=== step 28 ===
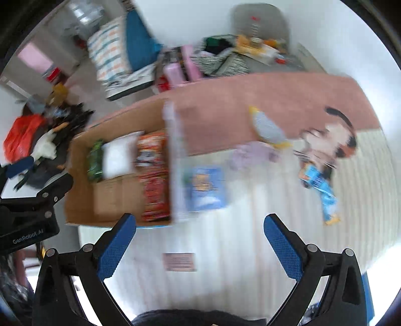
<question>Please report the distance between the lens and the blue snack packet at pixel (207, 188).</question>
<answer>Depth: 31.2 cm.</answer>
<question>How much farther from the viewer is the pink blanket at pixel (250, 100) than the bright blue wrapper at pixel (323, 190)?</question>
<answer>That's about 10.4 cm.</answer>
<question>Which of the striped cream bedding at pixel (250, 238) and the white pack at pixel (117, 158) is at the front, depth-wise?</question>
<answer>The striped cream bedding.</answer>
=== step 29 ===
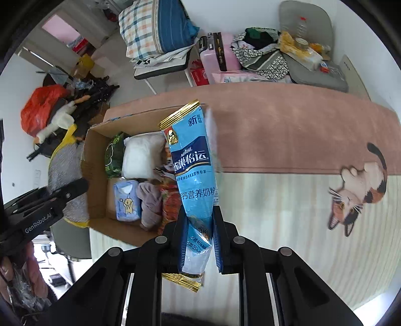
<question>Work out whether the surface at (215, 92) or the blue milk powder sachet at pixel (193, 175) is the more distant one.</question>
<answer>The surface at (215, 92) is deeper.</answer>
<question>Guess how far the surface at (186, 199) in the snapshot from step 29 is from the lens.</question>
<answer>Depth: 11.5 cm.</answer>
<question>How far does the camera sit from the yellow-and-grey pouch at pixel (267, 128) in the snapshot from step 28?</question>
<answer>It's about 31.2 cm away.</answer>
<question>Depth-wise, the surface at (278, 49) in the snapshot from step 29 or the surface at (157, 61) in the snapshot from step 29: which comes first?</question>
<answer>The surface at (278, 49) in the snapshot from step 29 is closest.</answer>
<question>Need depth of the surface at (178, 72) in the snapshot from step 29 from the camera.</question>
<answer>About 131.5 cm.</answer>
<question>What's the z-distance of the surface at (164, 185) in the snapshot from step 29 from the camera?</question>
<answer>Roughly 33.1 cm.</answer>
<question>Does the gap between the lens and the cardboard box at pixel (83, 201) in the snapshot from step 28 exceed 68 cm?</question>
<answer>No.</answer>
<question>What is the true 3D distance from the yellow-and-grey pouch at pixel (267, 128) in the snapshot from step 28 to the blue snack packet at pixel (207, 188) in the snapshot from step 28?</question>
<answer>Around 19.1 cm.</answer>
